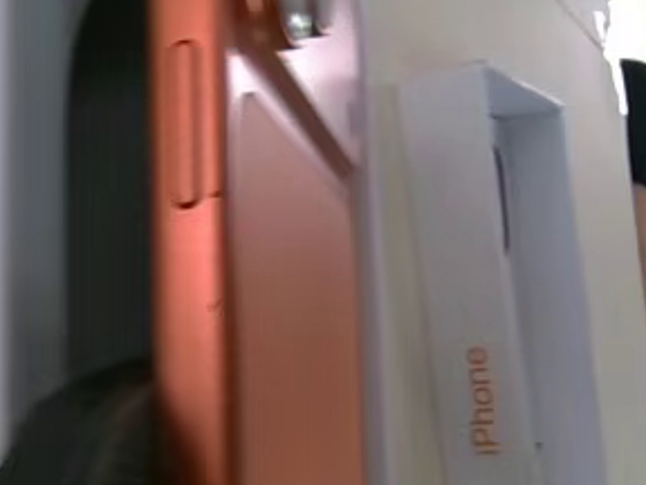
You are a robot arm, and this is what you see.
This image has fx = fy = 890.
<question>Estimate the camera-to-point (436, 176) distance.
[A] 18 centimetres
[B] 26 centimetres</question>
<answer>B</answer>
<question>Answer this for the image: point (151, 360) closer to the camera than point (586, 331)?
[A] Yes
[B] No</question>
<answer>A</answer>
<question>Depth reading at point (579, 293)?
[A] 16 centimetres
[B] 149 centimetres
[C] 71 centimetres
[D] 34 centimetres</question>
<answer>D</answer>
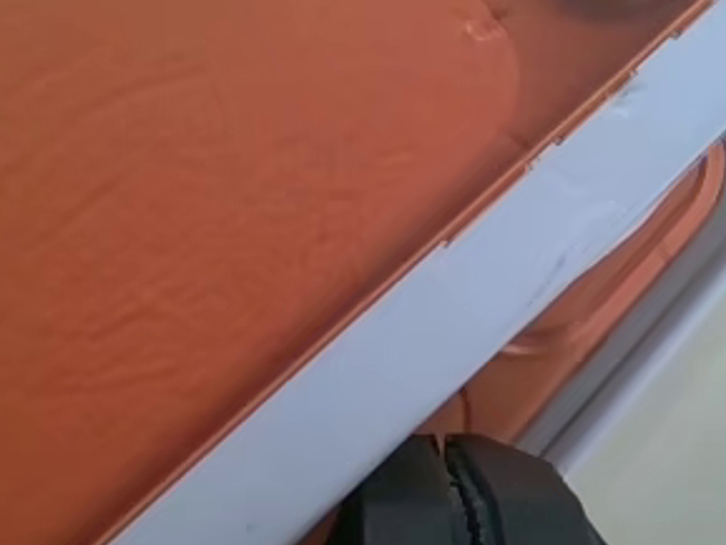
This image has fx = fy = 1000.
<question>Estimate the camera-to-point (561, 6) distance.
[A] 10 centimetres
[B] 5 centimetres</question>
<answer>A</answer>
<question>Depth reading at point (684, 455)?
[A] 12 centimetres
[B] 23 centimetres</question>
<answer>A</answer>
